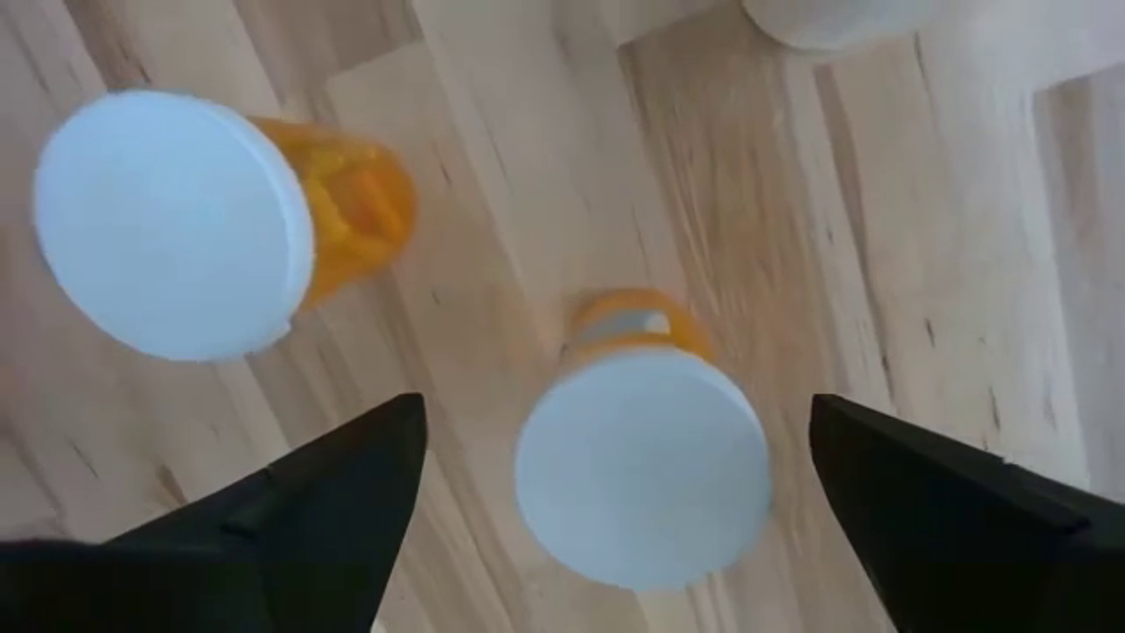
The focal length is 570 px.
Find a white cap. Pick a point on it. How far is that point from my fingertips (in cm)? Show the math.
Where the fingertips would meet: pixel (624, 415), depth ≈ 10.9 cm
White cap: pixel (173, 222), depth ≈ 9.1 cm
Ahead = object depth − fingertip depth = 9.1 − 10.9 = -1.8 cm
Right of the fingertips ≈ -7.4 cm
Down from the fingertips ≈ -3.4 cm
Straight-line distance = √(ahead² + right² + down²) = √((-1.8)² + (-7.4)² + (-3.4)²) = 8.3 cm
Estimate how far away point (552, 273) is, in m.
0.155
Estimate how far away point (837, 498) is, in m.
0.097
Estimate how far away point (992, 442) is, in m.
0.156
